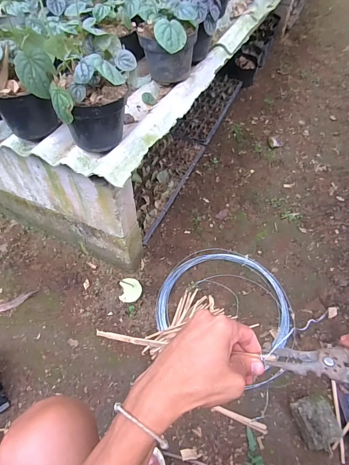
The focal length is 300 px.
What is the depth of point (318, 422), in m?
0.642
